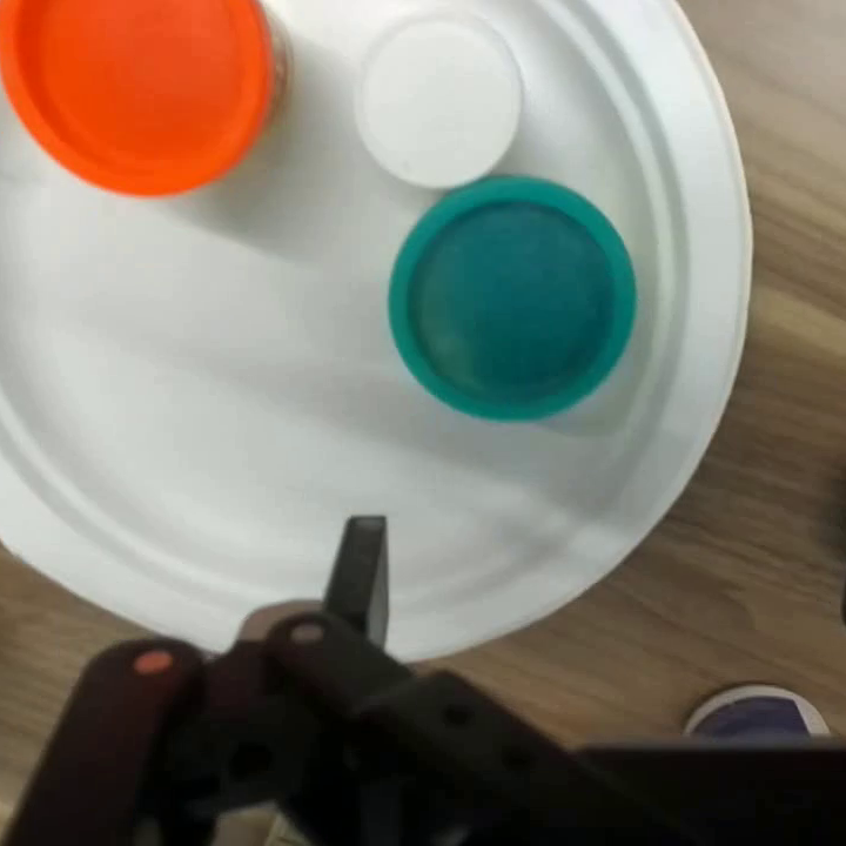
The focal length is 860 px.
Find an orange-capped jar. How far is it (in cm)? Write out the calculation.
Location: (139, 89)
Opposite edges: (7, 99), (273, 99)
Size in pixels = 273 - 7 = 266 px
Real size ≈ 5.0 cm
Depth = focal length * real size / size in pixels = 860 * 5.0 / 266 = 16.2 cm
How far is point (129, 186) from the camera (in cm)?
16.9
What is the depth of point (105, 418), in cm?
24.5
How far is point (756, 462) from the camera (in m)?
0.246
